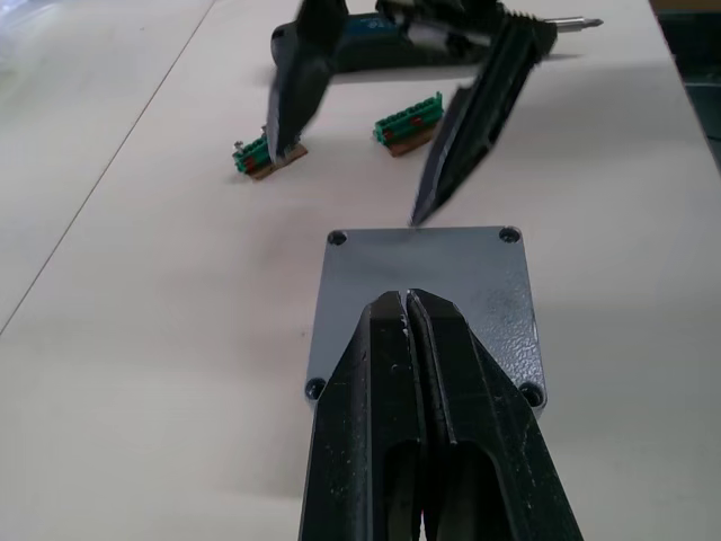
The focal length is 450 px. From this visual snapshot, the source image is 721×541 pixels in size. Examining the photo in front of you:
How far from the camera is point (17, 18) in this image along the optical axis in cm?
49.7

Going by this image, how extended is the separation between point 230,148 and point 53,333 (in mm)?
162

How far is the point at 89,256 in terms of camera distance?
27.8 centimetres

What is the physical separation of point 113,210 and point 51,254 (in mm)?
47

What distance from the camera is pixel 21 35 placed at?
0.473 metres

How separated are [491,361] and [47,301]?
282mm

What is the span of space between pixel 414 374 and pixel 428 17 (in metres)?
0.172

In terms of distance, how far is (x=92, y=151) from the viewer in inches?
13.39

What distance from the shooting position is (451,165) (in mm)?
156

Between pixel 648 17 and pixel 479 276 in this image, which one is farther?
pixel 648 17

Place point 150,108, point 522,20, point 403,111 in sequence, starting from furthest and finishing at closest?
1. point 150,108
2. point 403,111
3. point 522,20

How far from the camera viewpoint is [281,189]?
0.938 ft

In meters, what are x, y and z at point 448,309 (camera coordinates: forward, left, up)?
(0.080, -0.016, -0.007)

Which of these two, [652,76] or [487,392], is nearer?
[487,392]

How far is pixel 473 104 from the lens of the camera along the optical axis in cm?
14.6

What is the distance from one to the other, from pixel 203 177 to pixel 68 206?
0.098 metres

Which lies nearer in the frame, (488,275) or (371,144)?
(488,275)

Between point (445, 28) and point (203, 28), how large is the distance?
1.086 feet

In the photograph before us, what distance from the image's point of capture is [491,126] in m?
0.149

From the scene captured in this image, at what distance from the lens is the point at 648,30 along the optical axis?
32.2 centimetres

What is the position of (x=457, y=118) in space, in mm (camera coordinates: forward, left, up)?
(149, -33, 51)

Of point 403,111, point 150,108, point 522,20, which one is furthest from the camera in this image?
point 150,108

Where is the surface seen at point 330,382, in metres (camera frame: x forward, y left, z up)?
(0.067, 0.004, -0.017)
